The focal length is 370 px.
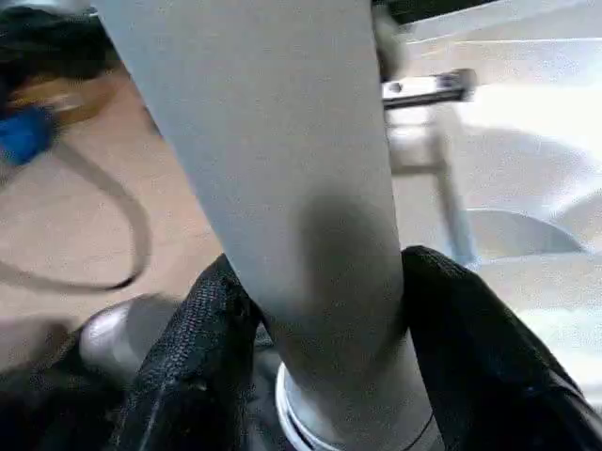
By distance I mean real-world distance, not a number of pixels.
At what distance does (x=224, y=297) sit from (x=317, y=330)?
0.081ft

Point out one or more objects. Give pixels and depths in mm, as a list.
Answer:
- leg (282, 141): 65 mm

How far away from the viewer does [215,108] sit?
6.2cm

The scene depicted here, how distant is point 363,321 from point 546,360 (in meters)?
0.039

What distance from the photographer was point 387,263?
88 millimetres

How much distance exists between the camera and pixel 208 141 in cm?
6.6

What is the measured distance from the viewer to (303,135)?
65 millimetres

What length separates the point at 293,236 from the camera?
7.7 cm

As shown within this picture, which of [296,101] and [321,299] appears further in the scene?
[321,299]

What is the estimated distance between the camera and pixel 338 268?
82mm

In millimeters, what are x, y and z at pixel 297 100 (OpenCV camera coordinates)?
(-1, -22, 62)

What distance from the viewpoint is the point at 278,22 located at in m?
0.055

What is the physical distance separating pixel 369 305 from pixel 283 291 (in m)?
0.021

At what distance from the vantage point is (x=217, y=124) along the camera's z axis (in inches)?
2.50

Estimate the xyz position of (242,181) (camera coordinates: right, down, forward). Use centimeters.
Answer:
(-1.1, -0.9, 7.0)

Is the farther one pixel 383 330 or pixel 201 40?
pixel 383 330

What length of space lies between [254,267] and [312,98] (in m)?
0.040
